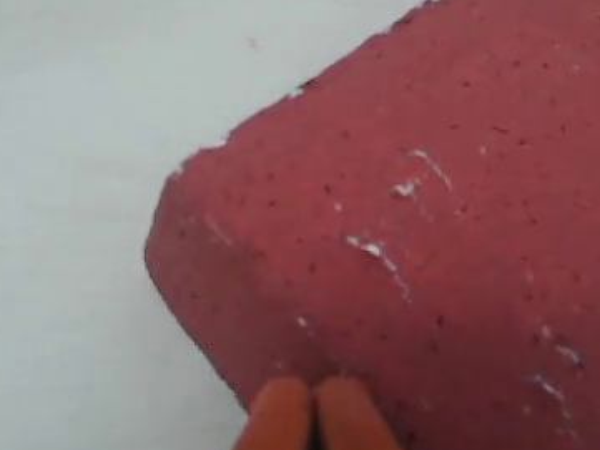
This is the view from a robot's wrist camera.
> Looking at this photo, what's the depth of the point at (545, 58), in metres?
0.16
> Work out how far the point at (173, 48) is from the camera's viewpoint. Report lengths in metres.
0.19
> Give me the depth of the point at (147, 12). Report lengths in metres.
0.19
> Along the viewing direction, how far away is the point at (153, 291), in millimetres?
167
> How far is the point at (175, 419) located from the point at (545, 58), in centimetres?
10
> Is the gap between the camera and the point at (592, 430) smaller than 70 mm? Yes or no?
No.
